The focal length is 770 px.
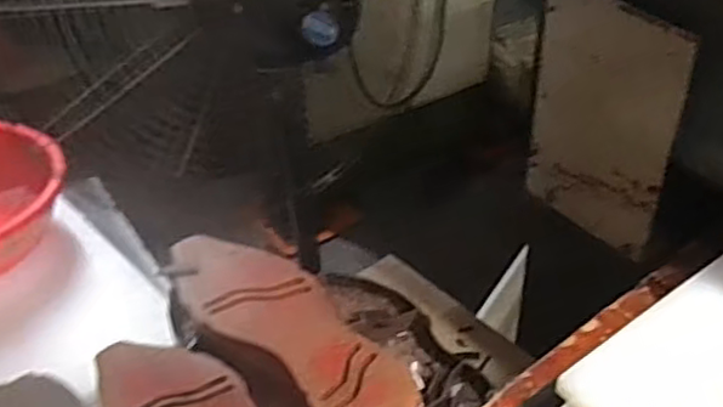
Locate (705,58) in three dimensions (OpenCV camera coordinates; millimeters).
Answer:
(319, -136, 675)

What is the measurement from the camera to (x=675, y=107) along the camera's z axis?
68.3cm

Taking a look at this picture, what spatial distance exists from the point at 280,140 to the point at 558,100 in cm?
50.5

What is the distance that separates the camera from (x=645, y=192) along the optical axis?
0.749m

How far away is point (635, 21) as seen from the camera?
0.682 m

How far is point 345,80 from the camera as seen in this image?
1.860 metres

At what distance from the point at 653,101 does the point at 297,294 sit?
402mm

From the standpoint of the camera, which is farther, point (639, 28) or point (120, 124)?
point (120, 124)

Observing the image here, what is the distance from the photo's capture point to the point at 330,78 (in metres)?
1.855

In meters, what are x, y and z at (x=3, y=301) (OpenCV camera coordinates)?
(-0.566, 0.166, 1.412)

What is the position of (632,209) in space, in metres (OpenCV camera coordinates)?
(0.286, 0.005, 0.774)

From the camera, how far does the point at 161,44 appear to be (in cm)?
107.9

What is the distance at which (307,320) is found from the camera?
2.574 feet

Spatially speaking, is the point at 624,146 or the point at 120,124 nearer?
the point at 624,146

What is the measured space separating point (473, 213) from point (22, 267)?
4.204 ft

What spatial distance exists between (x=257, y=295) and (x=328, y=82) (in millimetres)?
1116

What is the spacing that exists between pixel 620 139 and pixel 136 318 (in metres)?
0.984

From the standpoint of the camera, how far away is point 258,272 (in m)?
0.878

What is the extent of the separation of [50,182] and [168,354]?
2.850ft

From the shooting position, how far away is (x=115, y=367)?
764 mm
